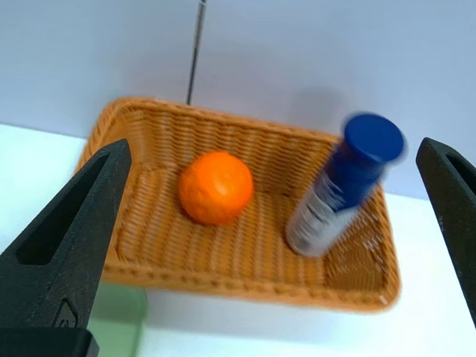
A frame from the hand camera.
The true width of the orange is 7.7 cm.
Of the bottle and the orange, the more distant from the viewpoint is the orange.
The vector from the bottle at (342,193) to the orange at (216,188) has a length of 11.7 cm.
